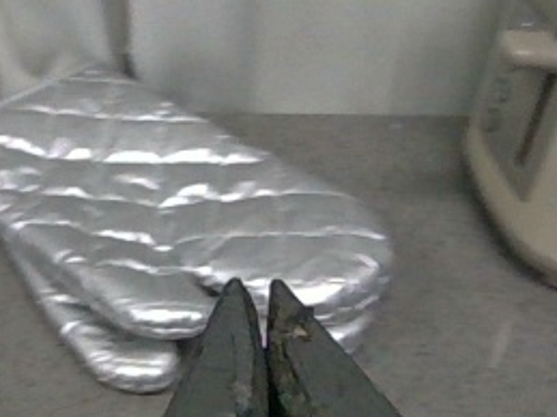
**Question:** Which of these is closer to the viewer: the point at (x=24, y=304) or the point at (x=317, y=377)?
**Answer:** The point at (x=317, y=377).

**Question:** i need the depth for the silver mitts at (x=162, y=226)
**Answer:** 18.7 inches.

**Question:** Depth comparison between the point at (x=250, y=130) and the point at (x=540, y=114): which is farther?
**Answer:** The point at (x=250, y=130).

